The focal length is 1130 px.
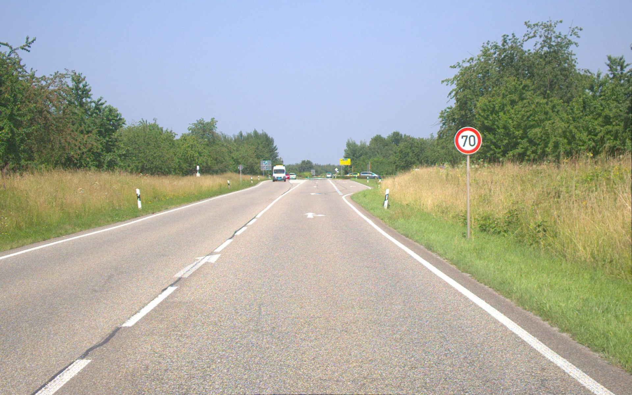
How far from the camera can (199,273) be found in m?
18.1

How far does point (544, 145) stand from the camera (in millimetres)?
72942

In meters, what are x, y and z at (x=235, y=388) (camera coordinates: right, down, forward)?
(-0.58, 1.42, 8.29)

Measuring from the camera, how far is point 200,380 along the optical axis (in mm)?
8642

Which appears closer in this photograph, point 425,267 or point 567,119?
point 425,267

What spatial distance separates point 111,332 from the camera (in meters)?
11.2

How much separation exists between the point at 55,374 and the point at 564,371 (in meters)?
4.00

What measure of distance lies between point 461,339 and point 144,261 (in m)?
10.6

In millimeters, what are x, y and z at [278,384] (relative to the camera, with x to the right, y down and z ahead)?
(-264, 1406, 8334)

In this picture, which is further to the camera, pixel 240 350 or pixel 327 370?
pixel 240 350

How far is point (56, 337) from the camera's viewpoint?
35.8ft

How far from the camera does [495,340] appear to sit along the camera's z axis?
420 inches

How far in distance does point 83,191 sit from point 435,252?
2530 cm

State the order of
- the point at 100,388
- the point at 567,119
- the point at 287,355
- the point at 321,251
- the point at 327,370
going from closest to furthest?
the point at 100,388 → the point at 327,370 → the point at 287,355 → the point at 321,251 → the point at 567,119

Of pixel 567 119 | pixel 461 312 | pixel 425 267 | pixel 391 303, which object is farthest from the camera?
pixel 567 119

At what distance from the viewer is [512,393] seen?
26.3 ft

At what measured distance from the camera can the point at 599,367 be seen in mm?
9167

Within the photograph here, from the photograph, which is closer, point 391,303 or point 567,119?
point 391,303

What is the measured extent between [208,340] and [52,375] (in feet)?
6.72

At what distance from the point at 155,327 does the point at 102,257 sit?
1002 centimetres

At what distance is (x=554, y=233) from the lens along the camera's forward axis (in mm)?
21095

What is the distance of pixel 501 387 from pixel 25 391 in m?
3.47

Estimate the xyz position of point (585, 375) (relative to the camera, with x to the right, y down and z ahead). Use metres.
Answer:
(2.11, 1.40, 8.76)
